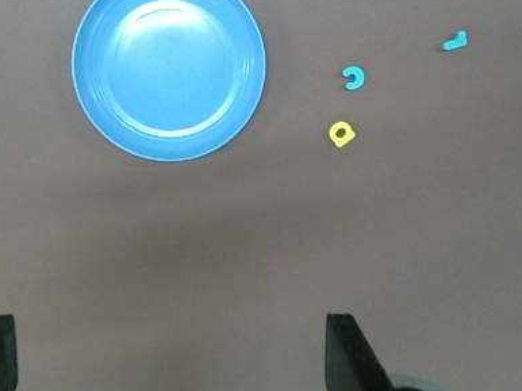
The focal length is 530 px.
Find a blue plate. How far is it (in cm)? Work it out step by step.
Position in the image: (169, 48)
Edges: (72, 64), (264, 64)
Size in pixels = 264 - 72 = 192 px
True size ≈ 19.5 cm
Distance from the camera = focal length * true size / size in pixels = 530 * 19.5 / 192 = 53.8 cm
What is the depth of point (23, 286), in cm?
59.2
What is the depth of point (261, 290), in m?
0.60
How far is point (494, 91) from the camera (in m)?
0.57
